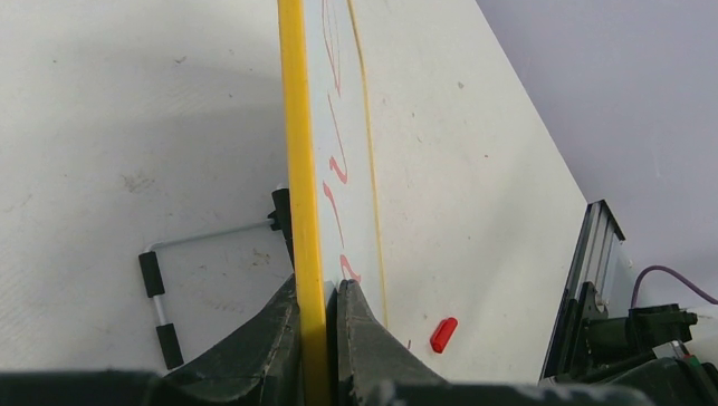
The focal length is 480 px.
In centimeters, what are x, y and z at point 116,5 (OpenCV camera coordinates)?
(-16.3, -13.3, 32.6)

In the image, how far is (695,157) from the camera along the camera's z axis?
2.517ft

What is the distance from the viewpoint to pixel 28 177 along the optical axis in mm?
256

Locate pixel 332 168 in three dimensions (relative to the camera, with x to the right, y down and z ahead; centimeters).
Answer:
(-0.8, -1.0, 14.7)

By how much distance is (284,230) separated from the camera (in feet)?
1.199

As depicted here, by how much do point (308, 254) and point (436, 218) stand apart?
1.347ft

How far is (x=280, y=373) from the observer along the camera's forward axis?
76mm

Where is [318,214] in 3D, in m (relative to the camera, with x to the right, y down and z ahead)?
(-0.010, 0.003, 0.118)

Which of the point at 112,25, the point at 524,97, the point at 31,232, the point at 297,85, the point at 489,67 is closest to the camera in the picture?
the point at 297,85

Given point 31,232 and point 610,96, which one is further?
point 610,96

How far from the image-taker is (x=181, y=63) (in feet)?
1.141

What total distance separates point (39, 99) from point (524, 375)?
0.531 meters

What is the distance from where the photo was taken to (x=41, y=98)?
10.78 inches

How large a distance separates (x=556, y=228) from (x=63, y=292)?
2.150ft

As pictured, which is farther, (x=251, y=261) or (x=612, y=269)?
(x=612, y=269)

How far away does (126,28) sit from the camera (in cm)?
32.6

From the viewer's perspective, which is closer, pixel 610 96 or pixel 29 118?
pixel 29 118

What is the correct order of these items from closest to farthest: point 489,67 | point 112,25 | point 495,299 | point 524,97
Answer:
point 112,25, point 495,299, point 489,67, point 524,97

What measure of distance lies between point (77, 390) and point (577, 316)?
73.4 centimetres

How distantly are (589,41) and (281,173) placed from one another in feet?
1.932

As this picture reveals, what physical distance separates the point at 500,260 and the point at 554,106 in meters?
0.367

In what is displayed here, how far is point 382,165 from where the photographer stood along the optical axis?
474mm

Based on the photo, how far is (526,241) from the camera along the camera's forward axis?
64.7 centimetres
